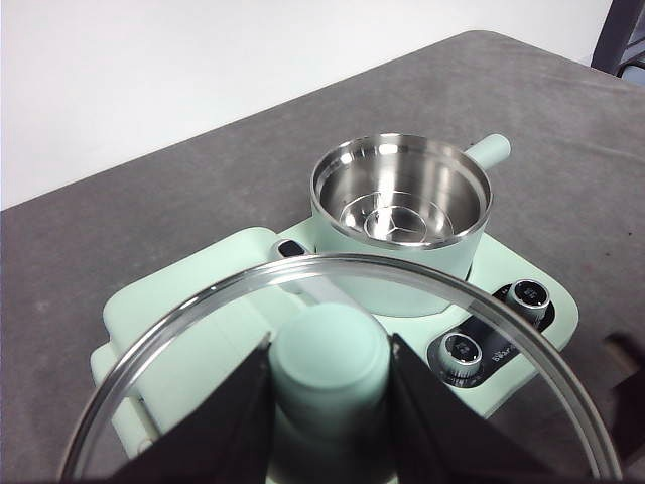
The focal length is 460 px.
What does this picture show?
A gripper holds a clear lid by its knob above a mint-green cooking appliance with a pot on it, on a dark grey surface.

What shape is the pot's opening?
Round

From the camera's point of view, is the mint-green steamer pot at <397, 226> or the spot at <269, 107> farther away?
spot at <269, 107>

how far away is the spot at <471, 229> from the camera in this shot
[metres] Number only.
0.355

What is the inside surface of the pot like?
It is shiny, smooth silver metal with bright reflections.

Judging from the image, how far is the mint-green steamer pot at <397, 226> from the spot at <305, 230> in metres? Number only.
0.092

